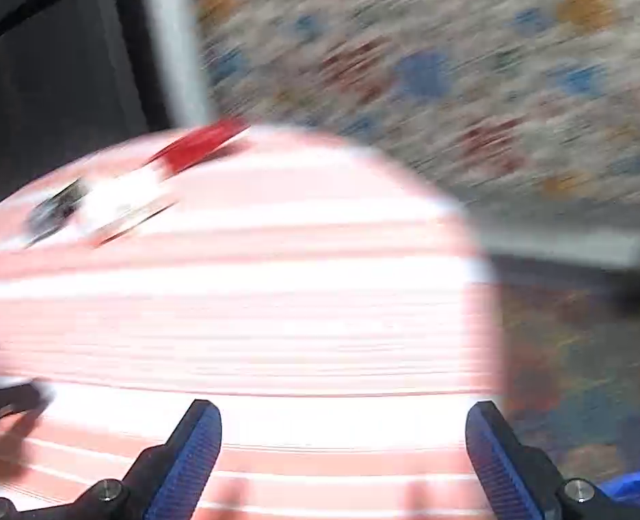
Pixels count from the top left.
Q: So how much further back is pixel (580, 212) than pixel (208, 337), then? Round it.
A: 46 centimetres
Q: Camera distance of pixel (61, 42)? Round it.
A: 69 centimetres
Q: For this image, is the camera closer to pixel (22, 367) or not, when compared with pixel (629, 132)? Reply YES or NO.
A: YES
